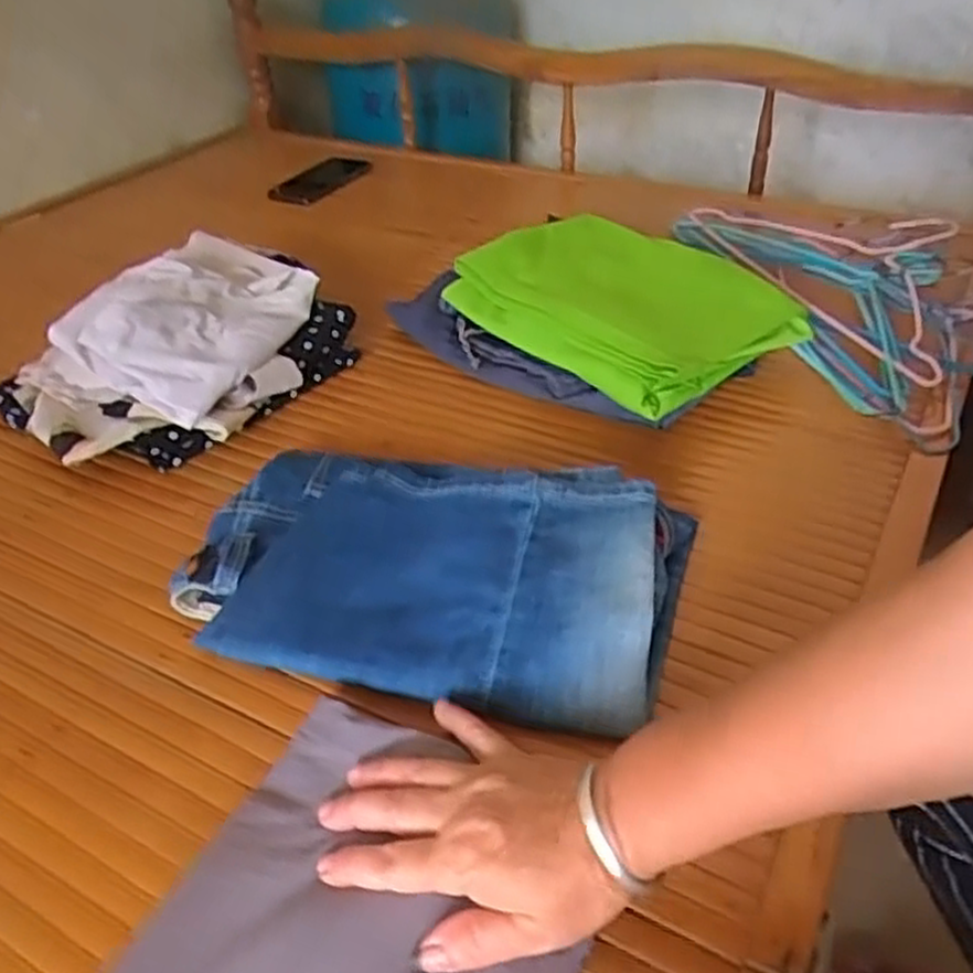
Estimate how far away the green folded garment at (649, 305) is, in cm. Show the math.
Opposite edges: (444, 289), (809, 336)
True size ≈ 32.5 cm
Size in pixels = √((809 − 444)² + (336 − 289)²) = 368 px
Focal length ≈ 870 px
Distance from the camera = focal length × true size ÷ size in pixels = 870 × 32.5 ÷ 368 = 76.8 cm
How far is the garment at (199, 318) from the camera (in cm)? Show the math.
Opposite edges: (48, 340), (317, 277)
True size ≈ 24.1 cm
Size in pixels = √((317 − 48)² + (340 − 277)²) = 276 px
Distance from the camera = focal length × true size ÷ size in pixels = 870 × 24.1 ÷ 276 = 76.0 cm
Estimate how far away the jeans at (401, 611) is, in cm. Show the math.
Opposite edges: (214, 518), (674, 621)
True size ≈ 30.3 cm
Size in pixels = √((674 − 214)² + (621 − 518)²) = 471 px
Distance from the camera = focal length × true size ÷ size in pixels = 870 × 30.3 ÷ 471 = 56.0 cm
